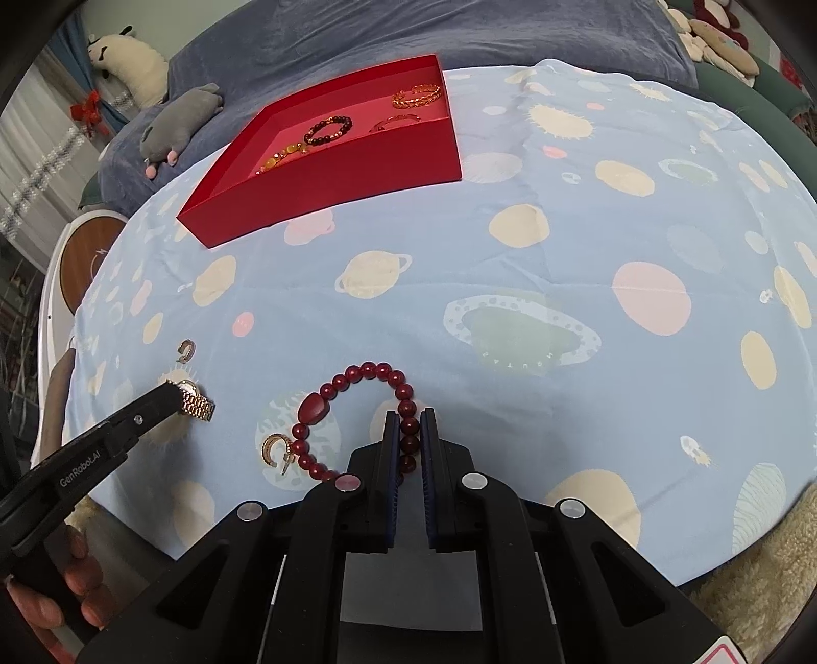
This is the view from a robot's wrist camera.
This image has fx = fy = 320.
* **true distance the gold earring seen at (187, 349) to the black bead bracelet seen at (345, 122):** 29.0 centimetres
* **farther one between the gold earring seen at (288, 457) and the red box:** The red box
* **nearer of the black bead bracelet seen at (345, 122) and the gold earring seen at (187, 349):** The gold earring
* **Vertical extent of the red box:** 5.0 centimetres
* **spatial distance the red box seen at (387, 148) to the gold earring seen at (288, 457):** 18.8 centimetres
